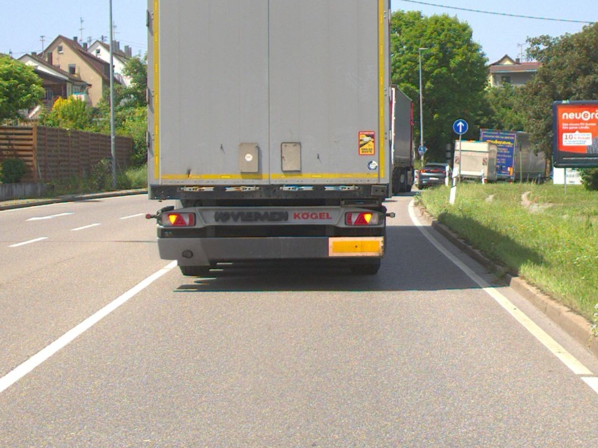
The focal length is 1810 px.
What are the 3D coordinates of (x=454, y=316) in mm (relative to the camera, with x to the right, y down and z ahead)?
(1414, 836, 16391)

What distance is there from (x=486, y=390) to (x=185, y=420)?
2.25 metres

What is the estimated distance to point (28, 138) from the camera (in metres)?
55.3

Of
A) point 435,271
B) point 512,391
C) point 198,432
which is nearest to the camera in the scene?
point 198,432

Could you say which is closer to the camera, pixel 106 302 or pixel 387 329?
pixel 387 329

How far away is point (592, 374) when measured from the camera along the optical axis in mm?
12333

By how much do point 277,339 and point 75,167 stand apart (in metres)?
44.6

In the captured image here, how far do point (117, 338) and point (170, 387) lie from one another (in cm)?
303

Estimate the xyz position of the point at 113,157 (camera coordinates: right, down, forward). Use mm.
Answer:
(-6718, -2396, 65762)

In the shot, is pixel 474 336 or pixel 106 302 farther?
pixel 106 302

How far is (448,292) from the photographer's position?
1876 cm

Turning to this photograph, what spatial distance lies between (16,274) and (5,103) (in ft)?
102

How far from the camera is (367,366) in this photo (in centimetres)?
1275

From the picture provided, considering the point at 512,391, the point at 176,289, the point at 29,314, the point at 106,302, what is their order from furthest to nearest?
the point at 176,289, the point at 106,302, the point at 29,314, the point at 512,391

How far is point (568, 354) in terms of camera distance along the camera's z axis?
13.4 m

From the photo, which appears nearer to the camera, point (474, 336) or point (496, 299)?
point (474, 336)

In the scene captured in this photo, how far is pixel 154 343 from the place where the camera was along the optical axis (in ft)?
46.4

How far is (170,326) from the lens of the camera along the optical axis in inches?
613

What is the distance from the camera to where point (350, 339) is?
14487 millimetres

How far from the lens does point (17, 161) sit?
51695 mm

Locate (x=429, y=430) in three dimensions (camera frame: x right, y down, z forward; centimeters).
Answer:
(72, 112, 990)

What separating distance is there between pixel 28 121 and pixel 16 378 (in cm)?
4588

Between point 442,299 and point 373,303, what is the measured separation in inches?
27.1
